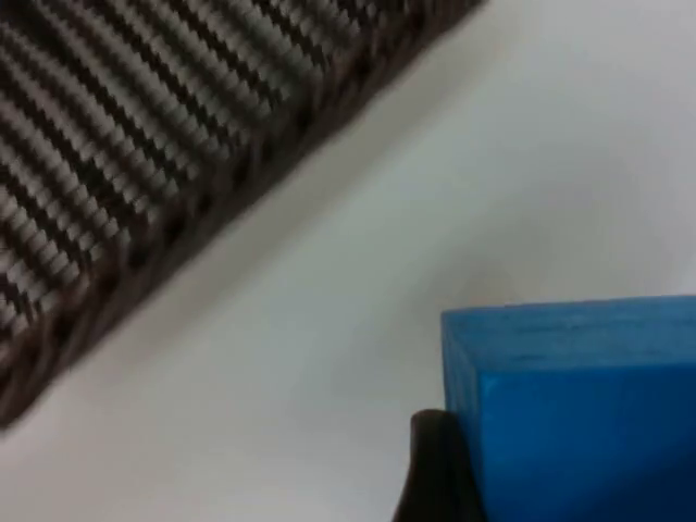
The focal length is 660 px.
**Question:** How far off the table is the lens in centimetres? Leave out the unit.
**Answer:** 36.6

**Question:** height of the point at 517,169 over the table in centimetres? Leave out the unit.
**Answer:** 0.0

